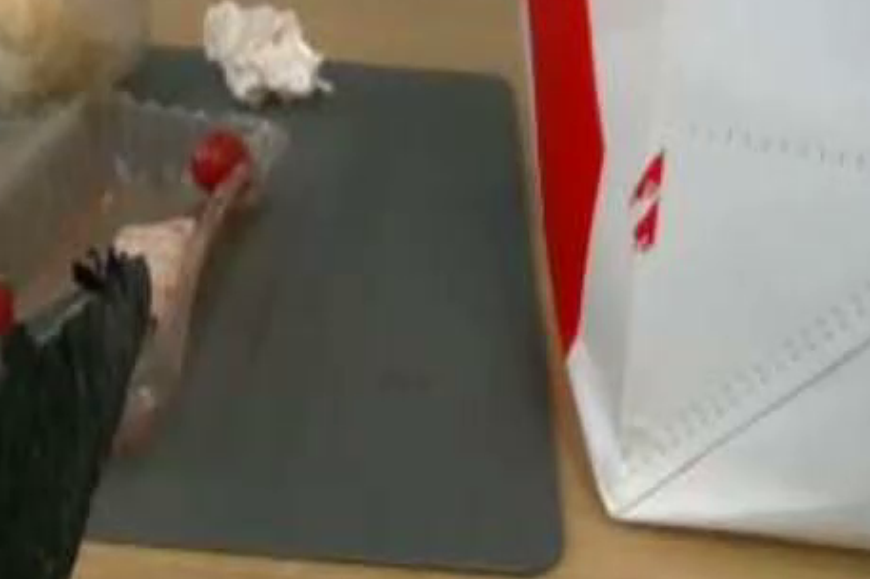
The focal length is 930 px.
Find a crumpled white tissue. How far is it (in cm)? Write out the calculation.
Location: (261, 52)
Endpoints: (206, 58), (311, 42)
Size in pixels = √((311 − 206)² + (58 − 42)²) = 106 px
Actual size ≈ 6.8 cm
Depth = focal length × actual size / size in pixels = 930 × 6.8 / 106 = 59.7 cm
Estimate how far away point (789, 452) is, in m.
0.268
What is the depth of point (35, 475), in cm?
9.7
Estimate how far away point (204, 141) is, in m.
0.432
